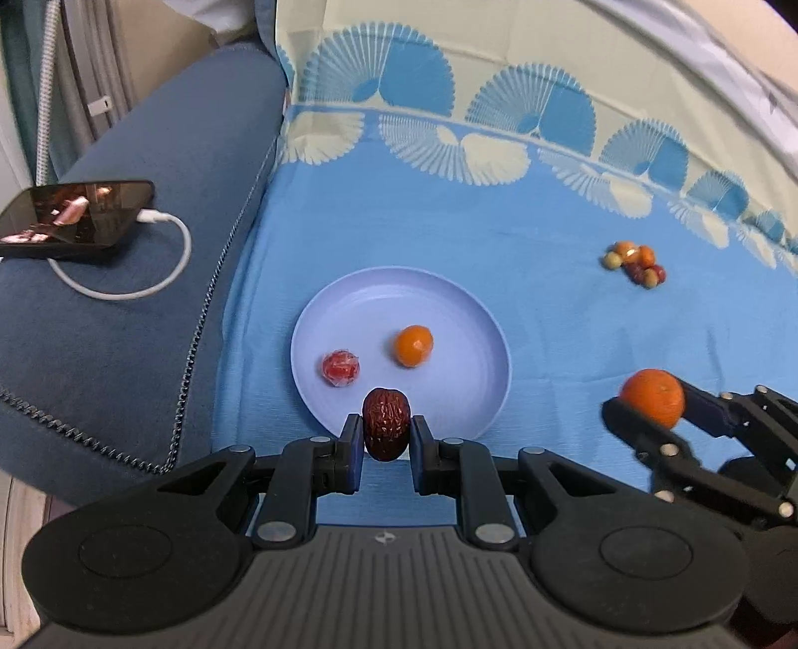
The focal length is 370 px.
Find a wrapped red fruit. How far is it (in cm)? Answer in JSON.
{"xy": [340, 368], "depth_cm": 31.4}
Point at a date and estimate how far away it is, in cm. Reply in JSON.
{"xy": [387, 423], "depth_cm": 13.8}
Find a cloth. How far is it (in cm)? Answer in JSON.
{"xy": [499, 240], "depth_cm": 47.4}
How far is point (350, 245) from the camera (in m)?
0.44
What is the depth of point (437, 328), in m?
0.37
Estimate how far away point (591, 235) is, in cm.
51.2
